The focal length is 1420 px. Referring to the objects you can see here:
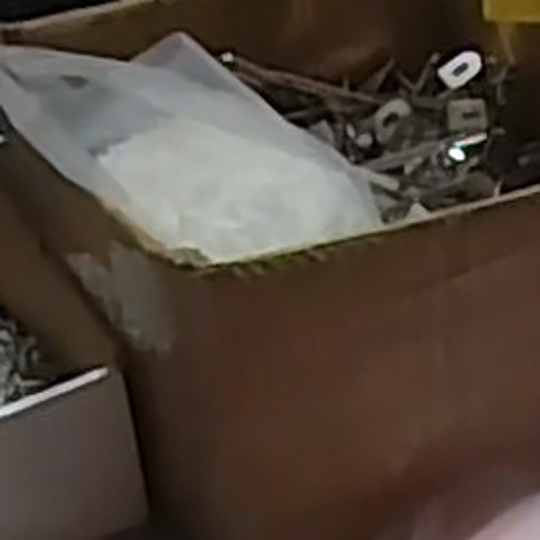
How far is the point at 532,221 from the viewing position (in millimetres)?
466

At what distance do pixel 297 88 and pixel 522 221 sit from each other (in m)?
0.29

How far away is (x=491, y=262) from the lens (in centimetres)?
46.5

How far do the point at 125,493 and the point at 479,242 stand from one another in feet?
0.54

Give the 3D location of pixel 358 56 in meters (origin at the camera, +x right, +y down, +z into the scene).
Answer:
(0.048, -0.114, 0.765)

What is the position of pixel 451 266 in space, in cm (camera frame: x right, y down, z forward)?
(5.9, -0.1, 46.1)

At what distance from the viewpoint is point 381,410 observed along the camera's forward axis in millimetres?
472

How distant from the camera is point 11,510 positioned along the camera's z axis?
0.50 metres

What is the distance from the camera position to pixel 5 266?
68.7cm

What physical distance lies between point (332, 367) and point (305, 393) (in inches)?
0.49

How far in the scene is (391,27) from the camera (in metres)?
0.77

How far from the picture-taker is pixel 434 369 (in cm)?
47.2

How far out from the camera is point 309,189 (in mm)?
502

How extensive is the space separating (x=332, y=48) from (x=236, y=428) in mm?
348

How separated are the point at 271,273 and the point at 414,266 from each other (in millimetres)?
48

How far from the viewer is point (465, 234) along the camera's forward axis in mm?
459

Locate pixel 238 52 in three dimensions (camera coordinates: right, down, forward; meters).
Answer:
(-0.016, -0.112, 0.752)
